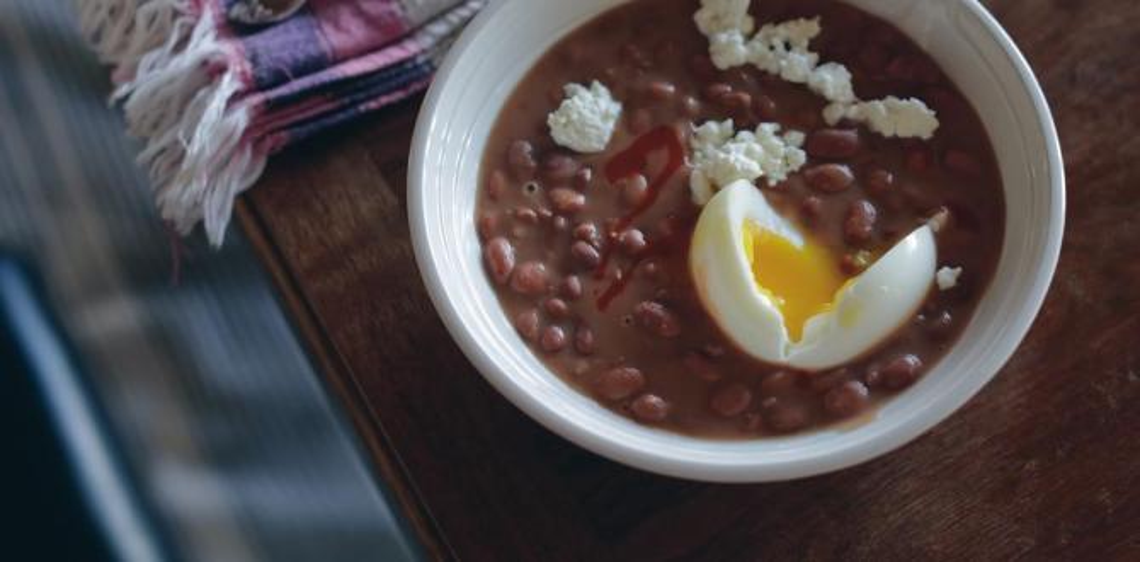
What is the longest dimension of the soft-boiled egg located at (x=800, y=285) in cm? Leave out the unit.
5.6

How far is the runny egg yolk located at (x=792, y=275) from me, looking through this camera in cm? Leave out the unit.
46.3

What's the 3D distance the runny egg yolk located at (x=792, y=275) to the soft-boiled egg located at (x=800, y=285) in cm? Leave out the unit.
0.3

